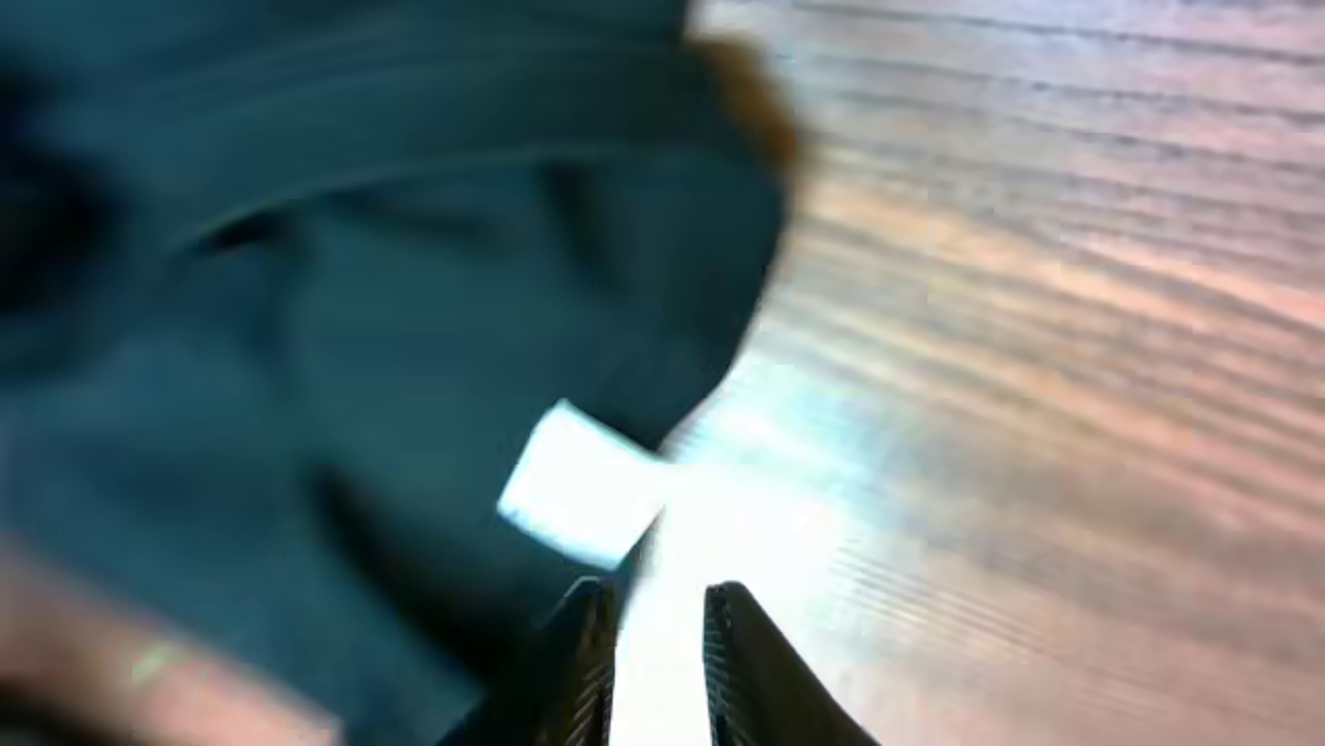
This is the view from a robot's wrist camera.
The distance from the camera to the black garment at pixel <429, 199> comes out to 164 mm.
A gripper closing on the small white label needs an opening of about 42 mm.
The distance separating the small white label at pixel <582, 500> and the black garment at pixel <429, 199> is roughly 91 mm.
